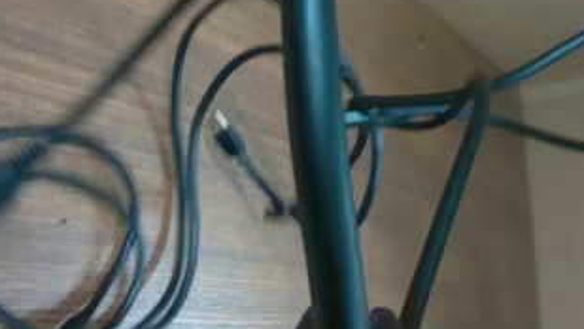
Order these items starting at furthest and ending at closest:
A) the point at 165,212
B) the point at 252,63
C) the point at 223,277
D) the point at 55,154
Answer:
the point at 252,63 → the point at 223,277 → the point at 165,212 → the point at 55,154

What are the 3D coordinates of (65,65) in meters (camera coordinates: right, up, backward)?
(-0.131, 0.058, -0.366)

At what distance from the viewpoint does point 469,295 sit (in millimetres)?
739

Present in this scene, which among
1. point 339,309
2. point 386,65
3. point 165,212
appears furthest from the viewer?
point 386,65

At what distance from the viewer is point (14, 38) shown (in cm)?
34.6

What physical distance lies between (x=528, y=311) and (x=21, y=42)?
2.562 feet

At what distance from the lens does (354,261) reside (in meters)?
0.07

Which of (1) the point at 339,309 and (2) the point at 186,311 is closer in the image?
(1) the point at 339,309

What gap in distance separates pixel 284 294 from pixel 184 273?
0.330 ft

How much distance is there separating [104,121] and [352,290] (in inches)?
13.36

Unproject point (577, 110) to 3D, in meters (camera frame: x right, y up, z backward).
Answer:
(0.461, 0.086, -0.943)

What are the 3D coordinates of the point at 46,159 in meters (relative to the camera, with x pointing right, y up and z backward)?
(-0.134, 0.003, -0.353)

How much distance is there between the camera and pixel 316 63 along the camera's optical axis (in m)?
0.07

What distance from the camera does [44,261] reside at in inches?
13.61

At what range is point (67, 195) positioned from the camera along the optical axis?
359 mm

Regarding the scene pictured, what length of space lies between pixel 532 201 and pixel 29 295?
0.82 meters

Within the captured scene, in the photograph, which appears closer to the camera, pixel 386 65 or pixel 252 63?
pixel 252 63

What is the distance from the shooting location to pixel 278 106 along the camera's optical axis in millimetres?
510

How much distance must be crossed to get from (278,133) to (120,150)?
151 millimetres

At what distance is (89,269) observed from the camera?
0.36 metres

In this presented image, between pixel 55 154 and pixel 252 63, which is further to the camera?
pixel 252 63

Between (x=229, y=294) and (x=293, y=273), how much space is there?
7.2 cm

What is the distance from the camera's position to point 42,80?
0.36 m
